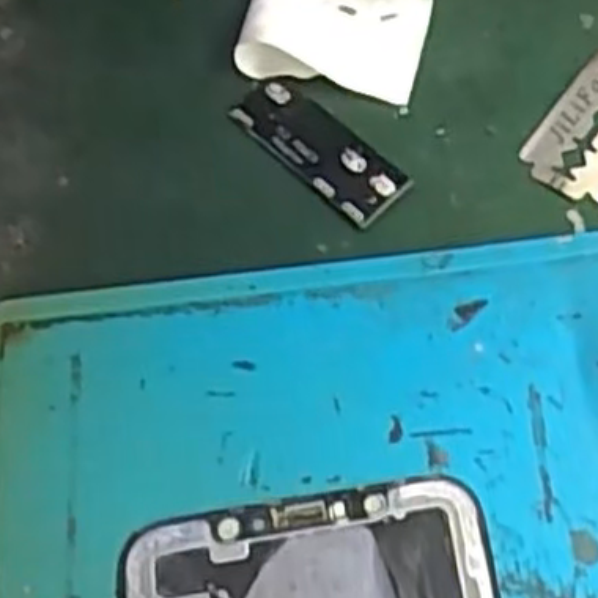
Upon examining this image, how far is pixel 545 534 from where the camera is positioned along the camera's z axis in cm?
19.8

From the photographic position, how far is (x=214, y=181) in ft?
0.797

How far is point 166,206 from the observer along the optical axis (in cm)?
24.2

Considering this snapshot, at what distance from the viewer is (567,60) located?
244 millimetres

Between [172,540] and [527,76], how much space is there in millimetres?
128

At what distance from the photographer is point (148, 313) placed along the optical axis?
0.227m

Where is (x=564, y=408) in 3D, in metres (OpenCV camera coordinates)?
(0.051, 0.021, 0.208)

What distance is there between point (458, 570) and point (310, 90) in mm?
112

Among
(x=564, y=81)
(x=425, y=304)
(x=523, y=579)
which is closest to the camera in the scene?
(x=523, y=579)

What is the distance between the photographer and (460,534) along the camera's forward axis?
0.199 m

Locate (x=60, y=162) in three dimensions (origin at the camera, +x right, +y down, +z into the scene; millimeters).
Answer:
(-53, -31, 249)

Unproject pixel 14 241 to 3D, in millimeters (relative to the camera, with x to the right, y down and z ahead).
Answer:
(-61, -13, 241)

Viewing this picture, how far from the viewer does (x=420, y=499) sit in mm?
202

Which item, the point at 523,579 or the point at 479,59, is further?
the point at 479,59

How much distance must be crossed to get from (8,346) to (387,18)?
0.112 meters

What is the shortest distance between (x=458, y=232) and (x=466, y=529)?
0.204 ft

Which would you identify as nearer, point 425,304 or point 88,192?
point 425,304

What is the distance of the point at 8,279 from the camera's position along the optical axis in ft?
0.774

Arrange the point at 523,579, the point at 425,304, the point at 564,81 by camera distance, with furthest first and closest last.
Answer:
the point at 564,81, the point at 425,304, the point at 523,579

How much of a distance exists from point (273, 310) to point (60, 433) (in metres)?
0.047

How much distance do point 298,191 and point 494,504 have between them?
0.261 ft

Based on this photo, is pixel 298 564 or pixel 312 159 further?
pixel 312 159

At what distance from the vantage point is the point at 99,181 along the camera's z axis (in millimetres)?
246
